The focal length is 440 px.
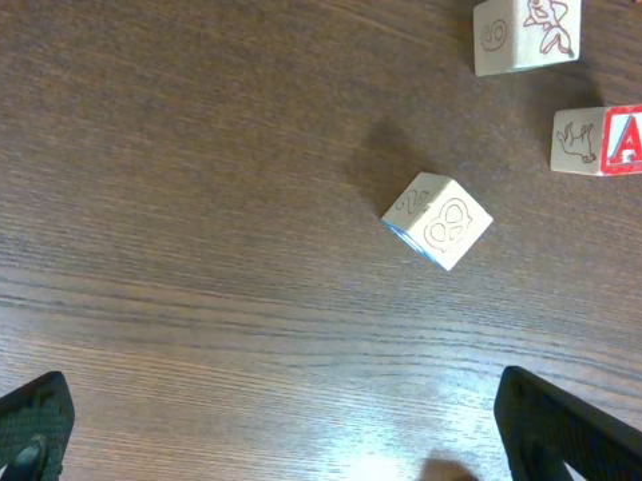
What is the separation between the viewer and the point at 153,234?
0.641ft

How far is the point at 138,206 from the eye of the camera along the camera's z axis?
7.53 inches

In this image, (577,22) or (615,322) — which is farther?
(615,322)

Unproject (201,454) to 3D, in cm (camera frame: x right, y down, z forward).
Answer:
(-6.4, 11.5, 22.7)

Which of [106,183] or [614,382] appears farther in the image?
[614,382]

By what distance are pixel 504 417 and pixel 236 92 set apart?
0.16 m

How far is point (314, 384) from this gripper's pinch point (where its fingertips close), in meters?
0.14

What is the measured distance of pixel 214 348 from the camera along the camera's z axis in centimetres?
21.5

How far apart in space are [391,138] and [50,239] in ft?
0.54

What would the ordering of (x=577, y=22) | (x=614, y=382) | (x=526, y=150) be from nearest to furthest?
(x=577, y=22), (x=526, y=150), (x=614, y=382)

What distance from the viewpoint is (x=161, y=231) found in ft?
0.64

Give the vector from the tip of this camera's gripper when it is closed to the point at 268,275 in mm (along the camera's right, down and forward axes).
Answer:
(-18, -17, 118)

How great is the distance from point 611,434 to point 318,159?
0.520ft

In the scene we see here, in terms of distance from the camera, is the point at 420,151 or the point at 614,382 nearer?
the point at 420,151

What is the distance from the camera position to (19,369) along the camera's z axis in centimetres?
19.5

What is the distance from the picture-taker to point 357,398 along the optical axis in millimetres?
240

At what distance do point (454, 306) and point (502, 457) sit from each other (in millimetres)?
110

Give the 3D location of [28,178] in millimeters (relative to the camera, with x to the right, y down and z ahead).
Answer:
(-127, -27, 178)

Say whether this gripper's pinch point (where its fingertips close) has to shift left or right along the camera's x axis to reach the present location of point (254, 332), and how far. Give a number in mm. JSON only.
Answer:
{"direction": "left", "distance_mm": 25}

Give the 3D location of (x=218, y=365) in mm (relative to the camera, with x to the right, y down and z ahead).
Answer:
(-52, 64, 217)

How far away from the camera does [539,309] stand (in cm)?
25.3

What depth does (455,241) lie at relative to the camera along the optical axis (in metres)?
0.20

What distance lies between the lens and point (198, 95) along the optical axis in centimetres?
18.7

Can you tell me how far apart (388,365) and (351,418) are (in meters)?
0.04

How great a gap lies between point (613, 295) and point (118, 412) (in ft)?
0.92

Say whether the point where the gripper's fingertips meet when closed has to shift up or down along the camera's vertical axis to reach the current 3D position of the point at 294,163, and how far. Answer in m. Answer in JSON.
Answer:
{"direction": "up", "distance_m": 0.070}

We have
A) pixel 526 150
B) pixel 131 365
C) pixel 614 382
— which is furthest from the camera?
pixel 614 382
